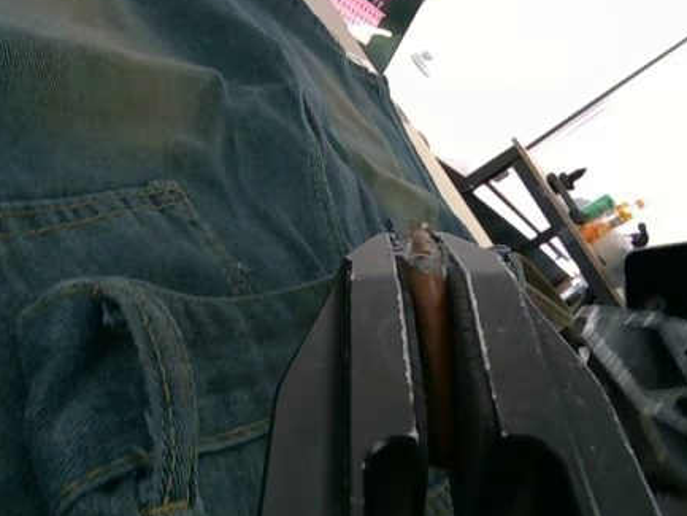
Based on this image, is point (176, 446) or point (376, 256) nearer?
point (376, 256)

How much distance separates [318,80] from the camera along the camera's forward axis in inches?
18.94

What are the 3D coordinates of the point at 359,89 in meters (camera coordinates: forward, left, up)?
(0.560, -0.013, 0.154)

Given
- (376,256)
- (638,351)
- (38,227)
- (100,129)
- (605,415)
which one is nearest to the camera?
(605,415)

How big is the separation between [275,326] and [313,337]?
0.462ft

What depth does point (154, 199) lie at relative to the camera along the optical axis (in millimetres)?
197

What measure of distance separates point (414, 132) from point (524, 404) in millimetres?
635

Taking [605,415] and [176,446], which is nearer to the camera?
[605,415]

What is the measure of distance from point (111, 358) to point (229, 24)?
0.22 metres

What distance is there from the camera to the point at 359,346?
68 mm

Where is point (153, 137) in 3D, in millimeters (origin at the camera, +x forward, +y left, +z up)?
(212, 65, 41)

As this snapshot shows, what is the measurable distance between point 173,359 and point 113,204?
0.195ft

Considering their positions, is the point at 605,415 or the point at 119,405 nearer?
the point at 605,415

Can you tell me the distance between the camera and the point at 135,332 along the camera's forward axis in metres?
0.14

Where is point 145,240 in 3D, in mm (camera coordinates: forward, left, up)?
(182, 57, 5)

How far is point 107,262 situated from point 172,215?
0.132 ft

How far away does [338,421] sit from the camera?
0.06 metres

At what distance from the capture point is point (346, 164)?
40.2 centimetres

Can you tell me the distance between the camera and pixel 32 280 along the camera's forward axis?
0.14 m

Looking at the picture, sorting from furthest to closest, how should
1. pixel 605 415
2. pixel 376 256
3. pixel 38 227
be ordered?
pixel 38 227, pixel 376 256, pixel 605 415

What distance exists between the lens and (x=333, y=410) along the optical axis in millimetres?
64

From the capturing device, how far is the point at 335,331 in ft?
0.24
